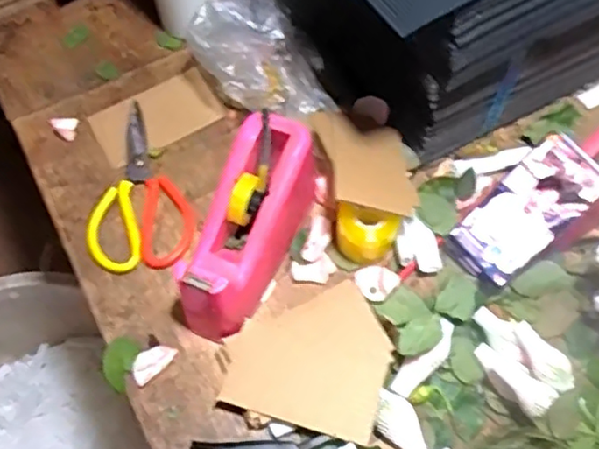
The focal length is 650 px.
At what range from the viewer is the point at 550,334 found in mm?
615

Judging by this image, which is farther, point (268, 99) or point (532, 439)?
point (268, 99)

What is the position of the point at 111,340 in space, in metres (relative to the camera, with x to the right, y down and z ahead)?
(-0.182, 0.112, 0.627)

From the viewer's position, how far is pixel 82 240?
2.206 ft

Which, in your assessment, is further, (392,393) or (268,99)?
(268,99)

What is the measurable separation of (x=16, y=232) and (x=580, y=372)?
4.518 feet

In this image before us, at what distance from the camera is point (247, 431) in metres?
0.590

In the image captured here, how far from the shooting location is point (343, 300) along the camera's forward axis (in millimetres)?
621

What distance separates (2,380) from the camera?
4.034 ft

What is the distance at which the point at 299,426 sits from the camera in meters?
0.570

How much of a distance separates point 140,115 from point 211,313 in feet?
0.860

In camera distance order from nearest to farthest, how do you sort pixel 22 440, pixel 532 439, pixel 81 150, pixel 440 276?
pixel 532 439 → pixel 440 276 → pixel 81 150 → pixel 22 440

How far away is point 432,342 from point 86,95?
0.469m

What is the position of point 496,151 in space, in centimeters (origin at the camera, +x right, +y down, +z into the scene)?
(21.4, -7.9, 70.1)

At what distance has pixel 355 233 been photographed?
2.080ft

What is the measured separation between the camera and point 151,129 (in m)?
0.720

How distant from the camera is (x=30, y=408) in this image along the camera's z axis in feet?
3.956

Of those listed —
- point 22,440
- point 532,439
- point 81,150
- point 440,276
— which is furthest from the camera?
point 22,440

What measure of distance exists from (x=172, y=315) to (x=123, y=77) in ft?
0.983

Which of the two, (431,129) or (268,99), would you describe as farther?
(268,99)

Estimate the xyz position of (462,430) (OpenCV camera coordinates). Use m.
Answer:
(0.147, 0.186, 0.583)

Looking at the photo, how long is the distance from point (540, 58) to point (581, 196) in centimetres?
15.0

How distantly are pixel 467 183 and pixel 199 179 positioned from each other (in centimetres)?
28.9
